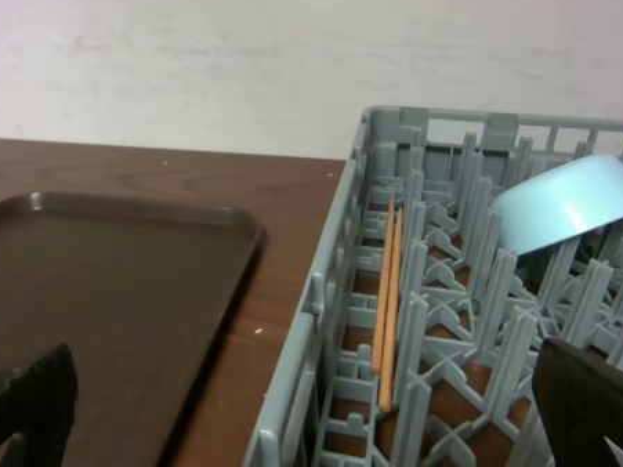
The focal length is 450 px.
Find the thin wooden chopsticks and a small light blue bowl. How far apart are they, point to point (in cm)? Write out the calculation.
Thin wooden chopsticks: at (391, 303), depth ~ 33.0 cm
Small light blue bowl: at (567, 203), depth ~ 30.1 cm
Difference in the image plane ~ 13.5 cm
Depth difference = 33.0 - 30.1 = 2.9 cm
Total distance = sqrt(difference in the image plane**2 + depth difference**2) = sqrt(13.5**2 + 2.9**2) = 13.8 cm
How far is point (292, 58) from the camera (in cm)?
56.8
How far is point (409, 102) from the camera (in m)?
0.57
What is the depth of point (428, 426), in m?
0.25
